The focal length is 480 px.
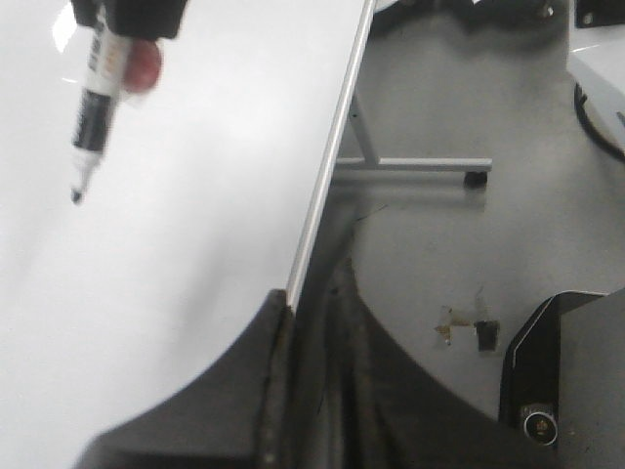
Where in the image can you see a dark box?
[557,371]

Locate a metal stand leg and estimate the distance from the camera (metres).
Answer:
(410, 163), 1.268 metres

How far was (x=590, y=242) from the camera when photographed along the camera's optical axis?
1.132m

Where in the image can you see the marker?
(97, 97)

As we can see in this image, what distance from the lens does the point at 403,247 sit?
127.6cm

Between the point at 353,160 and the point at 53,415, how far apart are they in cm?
108.4

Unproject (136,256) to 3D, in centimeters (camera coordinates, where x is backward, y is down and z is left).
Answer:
(-38.2, 3.5, 14.1)

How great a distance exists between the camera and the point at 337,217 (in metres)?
1.386

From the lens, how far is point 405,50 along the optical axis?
5.343 feet

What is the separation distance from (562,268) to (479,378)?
324 millimetres

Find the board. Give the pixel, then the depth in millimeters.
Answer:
(177, 245), 406 millimeters

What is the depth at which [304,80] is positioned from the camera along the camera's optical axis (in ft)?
1.747

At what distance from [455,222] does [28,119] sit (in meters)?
1.087

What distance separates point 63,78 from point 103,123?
0.218m

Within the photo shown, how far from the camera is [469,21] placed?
159.9 cm

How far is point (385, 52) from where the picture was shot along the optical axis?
165.7cm

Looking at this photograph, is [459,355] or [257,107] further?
[459,355]

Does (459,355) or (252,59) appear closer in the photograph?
(252,59)

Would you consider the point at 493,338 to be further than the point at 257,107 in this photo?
Yes

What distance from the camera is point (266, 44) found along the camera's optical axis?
1.663 feet

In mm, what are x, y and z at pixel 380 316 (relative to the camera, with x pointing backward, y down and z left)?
(-1204, 259, -168)
